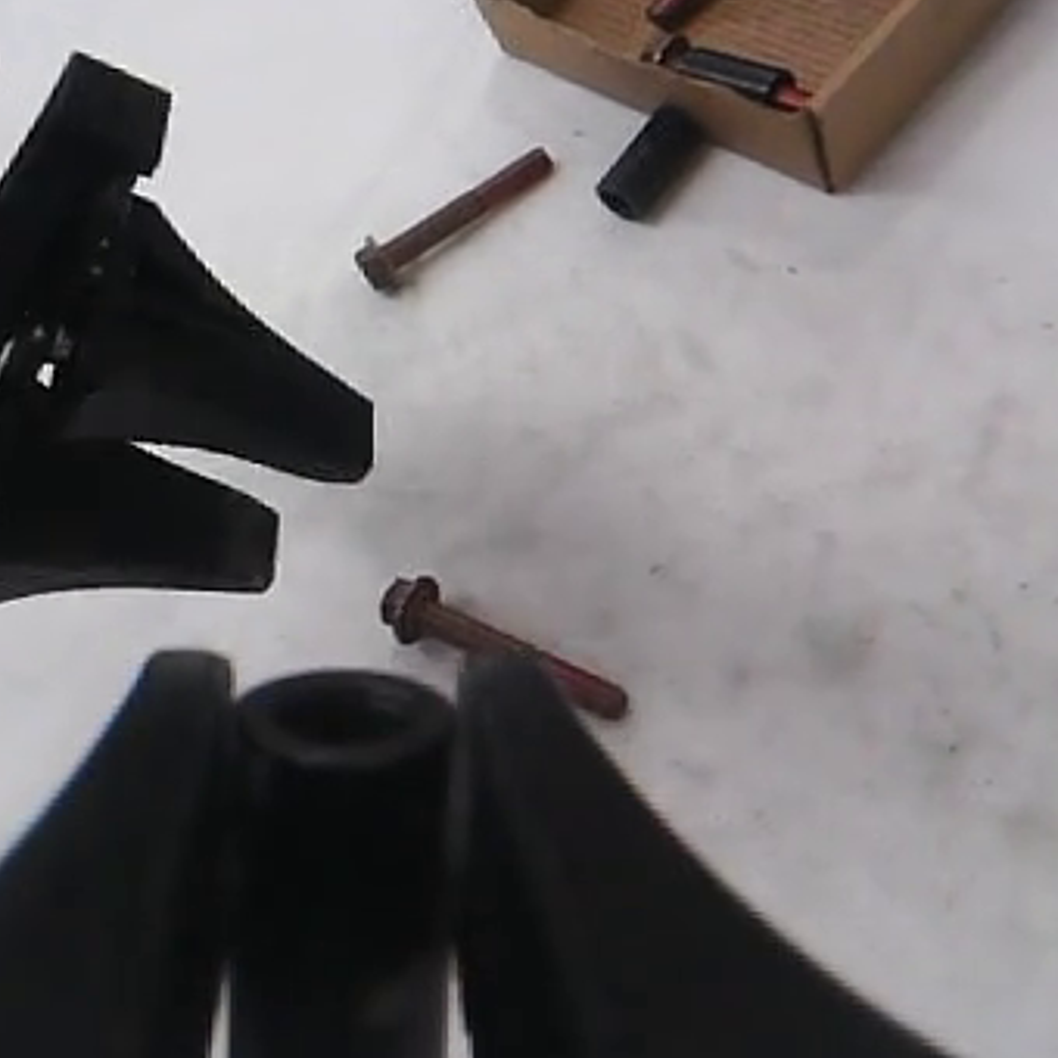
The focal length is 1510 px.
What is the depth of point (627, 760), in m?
0.395
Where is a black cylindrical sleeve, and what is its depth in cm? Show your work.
Pixel: (340, 910)
Opposite edges: (236, 911), (448, 916)
Size in the image = √((448 − 236)² + (916 − 911)²) = 212 px
Physical size ≈ 1.5 cm
Depth = focal length × physical size ÷ size in the image = 1510 × 1.5 ÷ 212 = 10.7 cm
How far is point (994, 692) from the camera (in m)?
0.365
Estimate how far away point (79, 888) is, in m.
0.081
